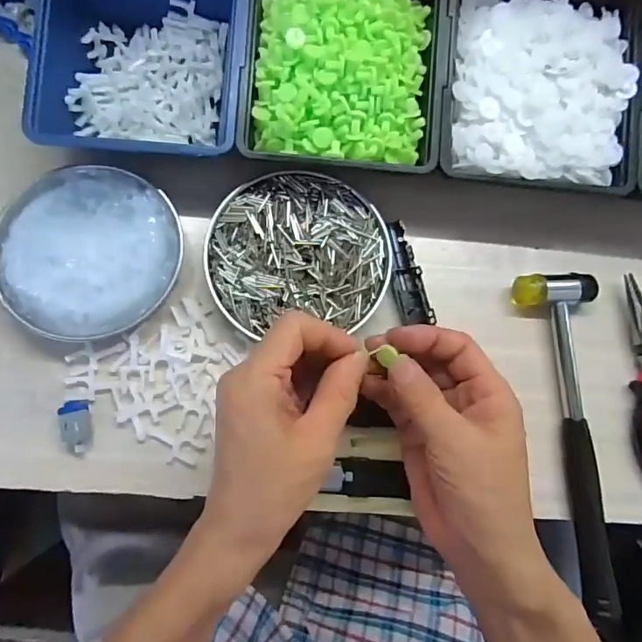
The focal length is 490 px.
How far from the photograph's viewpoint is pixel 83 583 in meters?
0.49

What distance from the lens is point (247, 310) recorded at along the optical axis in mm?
347

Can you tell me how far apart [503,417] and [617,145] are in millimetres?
233

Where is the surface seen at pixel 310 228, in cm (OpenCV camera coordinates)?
(-0.9, -6.9, 36.1)

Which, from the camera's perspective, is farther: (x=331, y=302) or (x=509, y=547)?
(x=331, y=302)

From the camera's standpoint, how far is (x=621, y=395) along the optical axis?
39.2 centimetres

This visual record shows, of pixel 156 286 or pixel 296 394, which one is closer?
pixel 296 394

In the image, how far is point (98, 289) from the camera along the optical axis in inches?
13.33

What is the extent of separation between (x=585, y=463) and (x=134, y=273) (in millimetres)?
353

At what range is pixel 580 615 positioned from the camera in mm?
272

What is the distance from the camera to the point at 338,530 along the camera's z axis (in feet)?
1.51

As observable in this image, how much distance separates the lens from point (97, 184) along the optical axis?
36.0 cm

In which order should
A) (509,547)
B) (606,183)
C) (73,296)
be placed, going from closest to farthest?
(509,547) < (73,296) < (606,183)

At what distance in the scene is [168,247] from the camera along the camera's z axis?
1.167 ft

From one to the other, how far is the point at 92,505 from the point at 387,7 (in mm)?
520

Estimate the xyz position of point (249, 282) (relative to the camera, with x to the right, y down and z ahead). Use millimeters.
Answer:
(-52, -28, 348)

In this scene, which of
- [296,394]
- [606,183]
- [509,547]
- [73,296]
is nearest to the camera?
[509,547]

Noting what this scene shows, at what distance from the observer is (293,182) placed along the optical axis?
1.207ft

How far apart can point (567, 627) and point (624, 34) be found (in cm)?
40.1

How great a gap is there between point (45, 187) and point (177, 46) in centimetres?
15.6

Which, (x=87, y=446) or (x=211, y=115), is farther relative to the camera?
(x=211, y=115)

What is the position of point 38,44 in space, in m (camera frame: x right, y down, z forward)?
(-0.198, -0.195, 0.328)

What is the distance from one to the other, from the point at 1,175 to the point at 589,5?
1.560 ft
